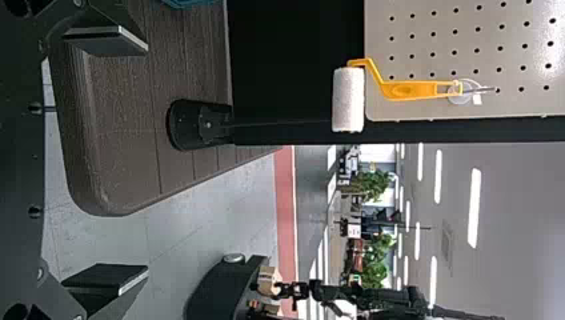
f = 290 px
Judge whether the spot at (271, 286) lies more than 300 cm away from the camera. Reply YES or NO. NO
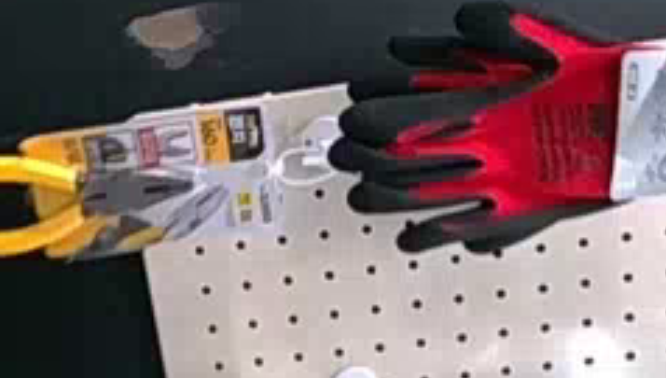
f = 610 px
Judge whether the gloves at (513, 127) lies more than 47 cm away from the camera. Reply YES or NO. NO
